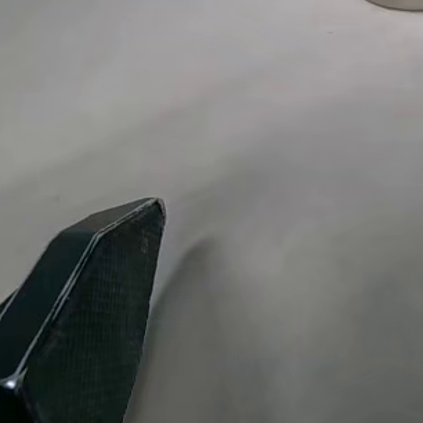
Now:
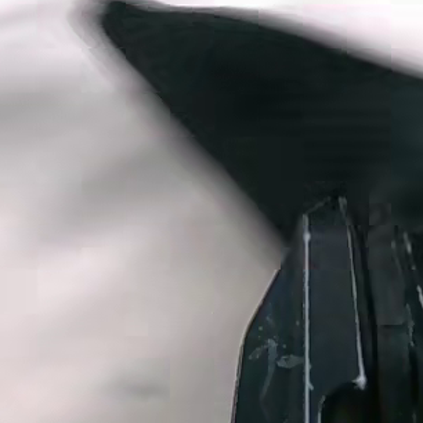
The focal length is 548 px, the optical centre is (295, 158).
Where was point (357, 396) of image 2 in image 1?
on the gripper
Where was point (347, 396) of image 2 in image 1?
on the gripper
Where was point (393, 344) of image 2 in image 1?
on the gripper
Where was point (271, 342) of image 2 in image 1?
on the gripper
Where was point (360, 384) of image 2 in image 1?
on the gripper
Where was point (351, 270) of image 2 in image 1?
on the gripper
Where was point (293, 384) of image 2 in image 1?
on the gripper
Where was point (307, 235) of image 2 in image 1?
on the gripper
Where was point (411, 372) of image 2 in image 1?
on the gripper
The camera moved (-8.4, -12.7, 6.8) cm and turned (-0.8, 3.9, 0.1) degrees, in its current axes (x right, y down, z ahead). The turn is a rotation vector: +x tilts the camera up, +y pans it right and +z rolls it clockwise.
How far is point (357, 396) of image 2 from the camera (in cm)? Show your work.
Same point in image 1: it moves with the camera, so can't triangulate
Depth by eye ≈ 5.7 cm
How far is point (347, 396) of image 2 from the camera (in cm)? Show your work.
Same point in image 1: it moves with the camera, so can't triangulate
Depth by eye ≈ 5.6 cm
